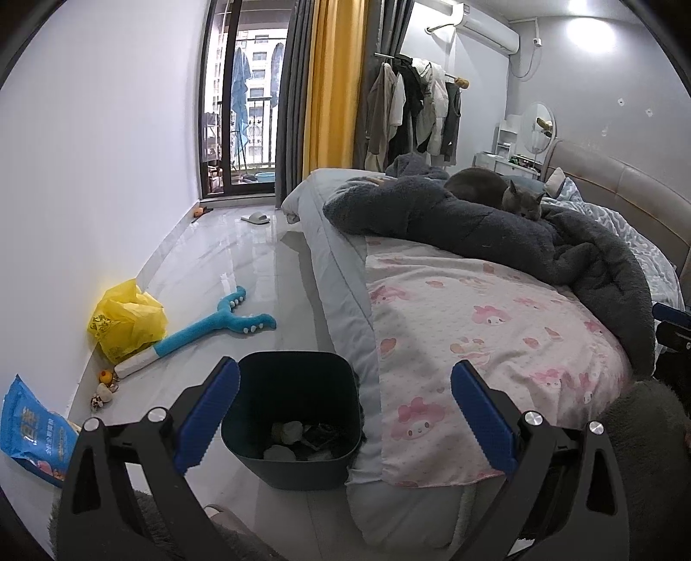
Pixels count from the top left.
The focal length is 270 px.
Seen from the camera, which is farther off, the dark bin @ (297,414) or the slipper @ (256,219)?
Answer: Between the dark bin @ (297,414) and the slipper @ (256,219), the object deeper in the scene is the slipper.
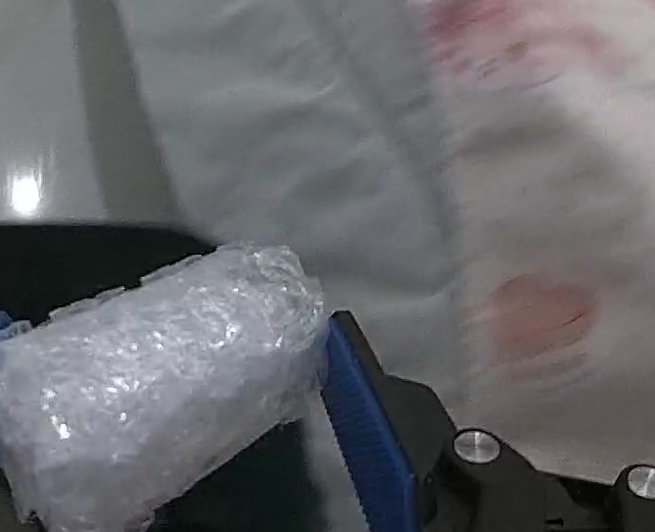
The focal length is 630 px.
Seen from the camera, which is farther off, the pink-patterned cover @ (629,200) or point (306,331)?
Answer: Between the pink-patterned cover @ (629,200) and point (306,331), the object deeper in the scene is the pink-patterned cover @ (629,200).
